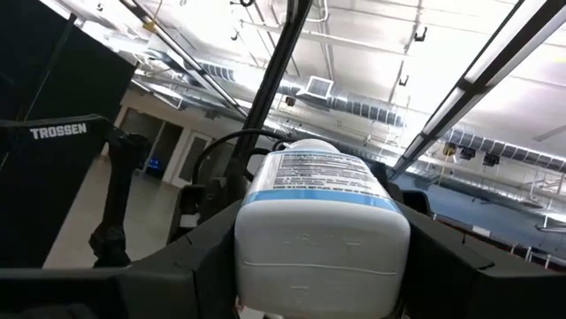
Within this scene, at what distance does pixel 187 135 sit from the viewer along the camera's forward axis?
519.1cm

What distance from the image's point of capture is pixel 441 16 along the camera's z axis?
2.267 m

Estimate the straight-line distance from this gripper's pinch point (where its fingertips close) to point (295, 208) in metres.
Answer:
0.037

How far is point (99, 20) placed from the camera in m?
3.853

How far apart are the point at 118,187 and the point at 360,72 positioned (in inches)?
120.95

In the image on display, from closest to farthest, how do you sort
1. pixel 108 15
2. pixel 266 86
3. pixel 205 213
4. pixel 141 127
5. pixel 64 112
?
1. pixel 205 213
2. pixel 266 86
3. pixel 64 112
4. pixel 108 15
5. pixel 141 127

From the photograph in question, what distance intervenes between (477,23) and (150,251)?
3991 mm

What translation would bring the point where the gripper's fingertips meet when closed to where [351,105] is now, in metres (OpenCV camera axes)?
(0.854, -0.715, 3.552)

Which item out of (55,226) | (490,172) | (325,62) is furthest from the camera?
(490,172)

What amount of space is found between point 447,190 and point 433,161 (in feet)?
2.857

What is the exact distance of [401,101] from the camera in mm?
3529

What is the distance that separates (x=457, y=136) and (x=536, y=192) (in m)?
1.800

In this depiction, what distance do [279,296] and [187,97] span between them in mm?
5399

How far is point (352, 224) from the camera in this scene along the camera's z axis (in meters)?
0.072

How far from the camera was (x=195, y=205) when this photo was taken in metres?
0.231

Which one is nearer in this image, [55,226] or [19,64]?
[19,64]

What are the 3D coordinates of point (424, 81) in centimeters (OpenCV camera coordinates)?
(148.3, -83.8, 301.0)

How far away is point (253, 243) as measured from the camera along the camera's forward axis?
0.244 ft

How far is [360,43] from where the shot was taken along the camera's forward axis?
2.811m

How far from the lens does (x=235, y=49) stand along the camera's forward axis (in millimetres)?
3808

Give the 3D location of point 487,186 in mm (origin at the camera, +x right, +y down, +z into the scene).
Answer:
(3098, 398, 4304)

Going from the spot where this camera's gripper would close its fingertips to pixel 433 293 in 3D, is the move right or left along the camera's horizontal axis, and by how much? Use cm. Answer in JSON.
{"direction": "right", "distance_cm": 2.7}

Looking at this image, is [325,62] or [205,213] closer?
[205,213]

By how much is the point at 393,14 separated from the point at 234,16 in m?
1.684

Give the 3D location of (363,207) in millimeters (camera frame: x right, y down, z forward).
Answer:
(21, 12, 75)

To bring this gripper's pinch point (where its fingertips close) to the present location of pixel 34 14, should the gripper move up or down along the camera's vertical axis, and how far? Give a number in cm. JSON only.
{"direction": "up", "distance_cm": 84.3}

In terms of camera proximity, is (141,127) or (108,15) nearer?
(108,15)
